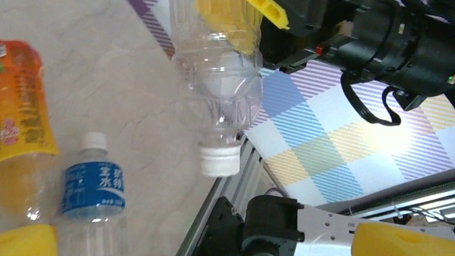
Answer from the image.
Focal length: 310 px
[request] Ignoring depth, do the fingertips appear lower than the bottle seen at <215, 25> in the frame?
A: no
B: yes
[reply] B
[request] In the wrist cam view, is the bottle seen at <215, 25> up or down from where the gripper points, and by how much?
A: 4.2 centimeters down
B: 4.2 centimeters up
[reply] B
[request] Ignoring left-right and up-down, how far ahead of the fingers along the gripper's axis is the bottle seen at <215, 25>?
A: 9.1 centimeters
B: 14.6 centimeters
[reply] B
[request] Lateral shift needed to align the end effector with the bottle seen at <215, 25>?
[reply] 0.9 centimeters to the right
